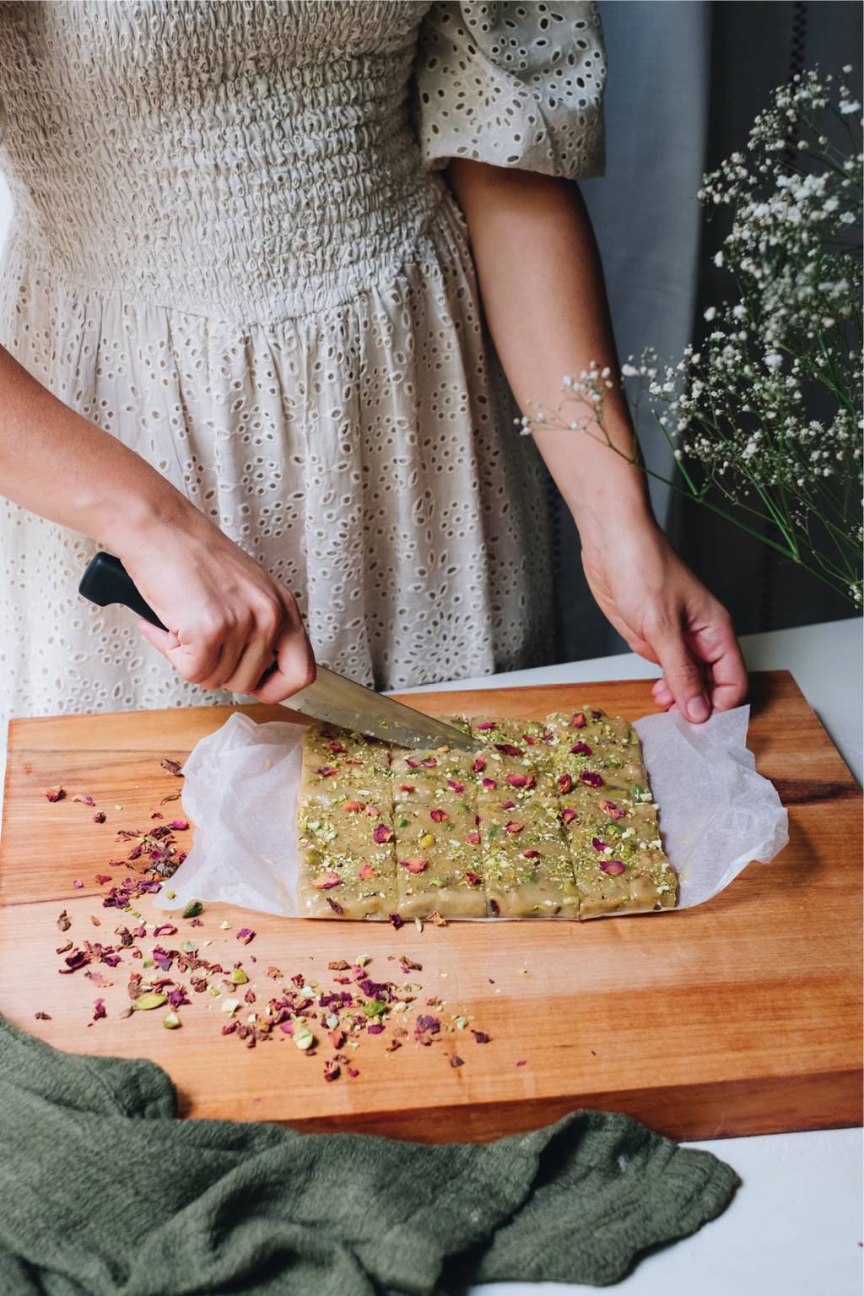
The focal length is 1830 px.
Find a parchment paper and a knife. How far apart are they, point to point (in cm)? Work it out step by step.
Parchment paper: pixel (271, 774), depth ~ 113.1 cm
Knife: pixel (307, 700), depth ~ 113.1 cm
Difference in the image plane ~ 5.1 cm
Depth difference = 113.1 - 113.1 = 0.0 cm
Distance = sqrt(difference in the image plane**2 + depth difference**2) = sqrt(5.1**2 + 0.0**2) = 5.1 cm
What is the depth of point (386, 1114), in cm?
94.0
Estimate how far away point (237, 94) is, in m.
1.11
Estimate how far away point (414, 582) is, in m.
1.28
